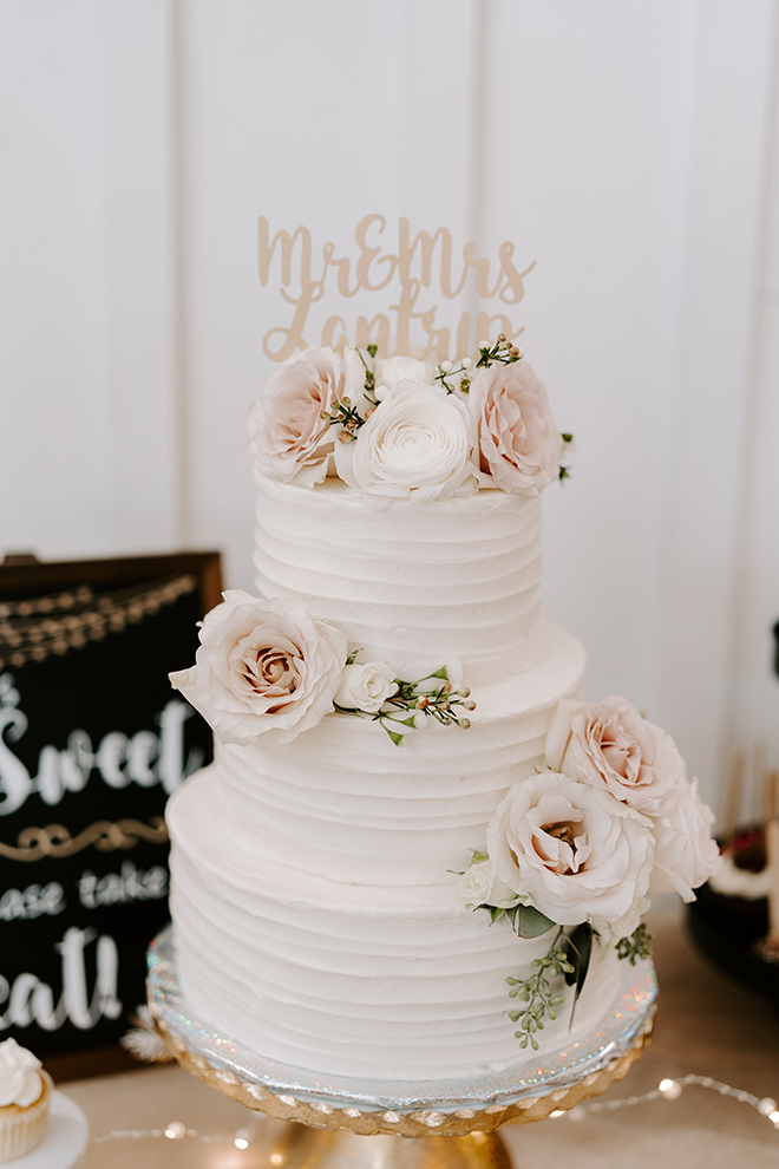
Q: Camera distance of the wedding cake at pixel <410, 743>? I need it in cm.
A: Approx. 83.8 centimeters
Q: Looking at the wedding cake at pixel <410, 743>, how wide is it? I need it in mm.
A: Approx. 255 millimeters
